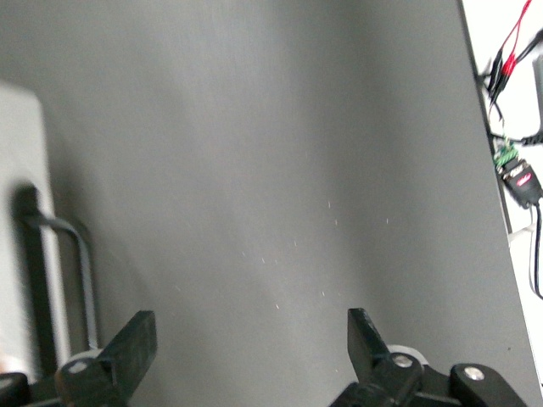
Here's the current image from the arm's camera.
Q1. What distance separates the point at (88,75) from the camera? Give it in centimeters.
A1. The point at (88,75) sits about 31.8 cm away.

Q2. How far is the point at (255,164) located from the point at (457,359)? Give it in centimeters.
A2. Approximately 39.5 cm.

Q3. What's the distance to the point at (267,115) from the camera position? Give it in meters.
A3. 0.355 m.

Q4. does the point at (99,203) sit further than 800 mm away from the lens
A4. no

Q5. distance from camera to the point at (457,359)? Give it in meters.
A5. Roughly 0.459 m.

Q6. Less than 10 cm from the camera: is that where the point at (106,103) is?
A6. no

